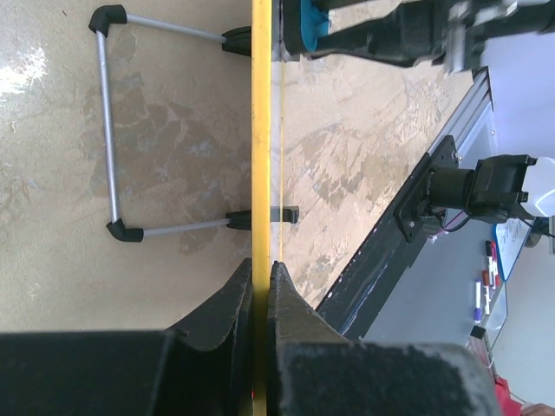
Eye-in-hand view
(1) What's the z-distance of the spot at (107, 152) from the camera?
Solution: about 0.23 metres
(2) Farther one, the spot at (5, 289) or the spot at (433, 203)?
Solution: the spot at (433, 203)
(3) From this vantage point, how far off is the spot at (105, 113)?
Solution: about 0.23 metres
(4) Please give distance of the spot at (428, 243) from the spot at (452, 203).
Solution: about 0.10 metres
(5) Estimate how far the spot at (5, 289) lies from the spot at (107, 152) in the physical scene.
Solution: about 0.10 metres
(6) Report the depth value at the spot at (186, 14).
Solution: about 0.25 metres
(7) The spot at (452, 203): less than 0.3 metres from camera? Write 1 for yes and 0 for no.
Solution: 0
